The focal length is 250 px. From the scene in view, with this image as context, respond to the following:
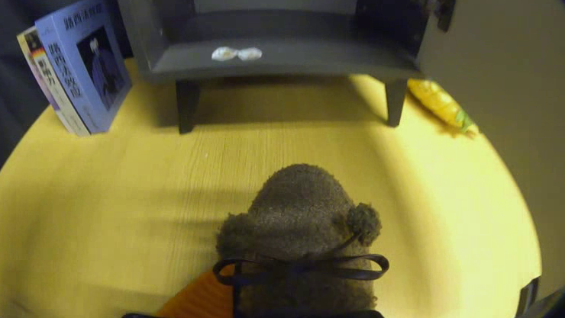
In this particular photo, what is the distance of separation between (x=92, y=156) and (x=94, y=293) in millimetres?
216

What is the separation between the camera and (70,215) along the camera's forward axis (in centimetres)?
21.0

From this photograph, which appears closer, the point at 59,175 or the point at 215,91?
the point at 59,175

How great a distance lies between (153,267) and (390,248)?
22.5cm

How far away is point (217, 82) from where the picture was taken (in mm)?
405

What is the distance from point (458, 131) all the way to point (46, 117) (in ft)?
2.56

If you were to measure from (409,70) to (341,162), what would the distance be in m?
0.15

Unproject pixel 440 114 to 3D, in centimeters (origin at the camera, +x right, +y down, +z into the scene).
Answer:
(25.7, -8.0, 34.0)

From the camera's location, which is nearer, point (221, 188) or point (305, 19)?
point (221, 188)

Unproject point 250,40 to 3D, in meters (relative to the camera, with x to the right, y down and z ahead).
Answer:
(-0.037, -0.175, 0.286)

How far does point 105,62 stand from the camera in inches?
11.91

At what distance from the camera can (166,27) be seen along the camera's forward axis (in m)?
0.27

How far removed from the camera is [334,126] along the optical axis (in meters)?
0.33

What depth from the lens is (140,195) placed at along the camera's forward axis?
24.3cm

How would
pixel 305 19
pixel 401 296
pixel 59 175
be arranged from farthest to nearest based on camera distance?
pixel 305 19 > pixel 59 175 > pixel 401 296

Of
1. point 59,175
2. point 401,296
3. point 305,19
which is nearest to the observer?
point 401,296

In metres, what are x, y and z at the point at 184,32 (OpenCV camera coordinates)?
(-0.147, -0.227, 0.320)

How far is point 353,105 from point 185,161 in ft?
0.87

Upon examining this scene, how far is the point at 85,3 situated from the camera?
20.8 cm

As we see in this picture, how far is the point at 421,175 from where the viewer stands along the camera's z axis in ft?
0.92

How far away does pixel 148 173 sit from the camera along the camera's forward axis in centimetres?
26.4

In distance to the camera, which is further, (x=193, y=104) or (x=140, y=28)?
(x=193, y=104)

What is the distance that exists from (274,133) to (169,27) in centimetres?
22.9
